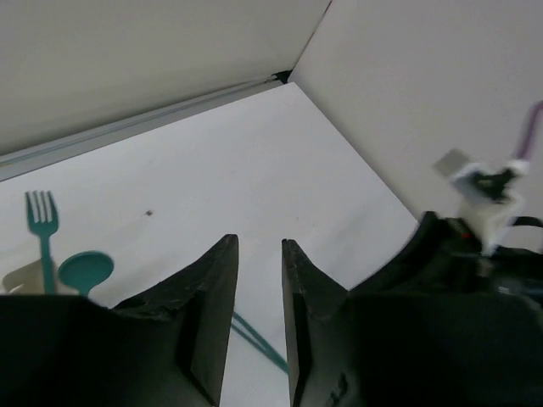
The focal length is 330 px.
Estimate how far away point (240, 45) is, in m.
0.669
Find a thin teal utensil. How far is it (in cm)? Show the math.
Position in the image: (87, 269)
Edge pixels: (67, 285), (104, 254)
Size in the image = √((104 − 67)² + (285 − 254)²) = 48 px
Actual size ≈ 4.1 cm
Distance = focal length × actual size ÷ size in the image = 330 × 4.1 ÷ 48 = 28.2 cm
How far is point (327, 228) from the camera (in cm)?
68.5
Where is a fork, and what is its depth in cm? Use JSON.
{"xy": [42, 215], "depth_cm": 28.2}
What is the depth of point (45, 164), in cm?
51.8
